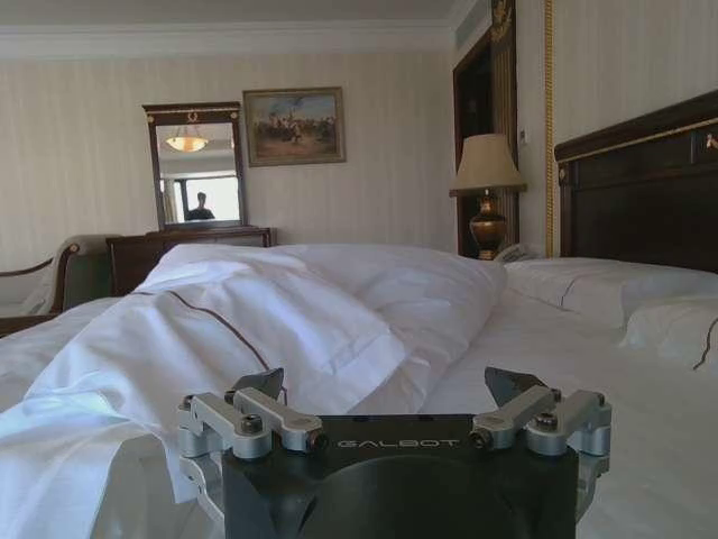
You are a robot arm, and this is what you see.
In this picture, how far from the camera is the folded-back duvet at pixel column 293, row 319?
A. 2.28 m
B. 0.53 m
C. 1.10 m
D. 4.74 m
B
Depth to the point at column 314, row 393, please.
A. 2.00 m
B. 0.98 m
C. 4.05 m
D. 0.48 m
D
Say which is more distant from the camera: the point at column 500, row 152 or the point at column 462, row 198.
A. the point at column 462, row 198
B. the point at column 500, row 152
A
Find the distance between the point at column 127, row 98 and the camera.
A. 3.50 m
B. 6.68 m
C. 24.28 m
D. 12.73 m
A
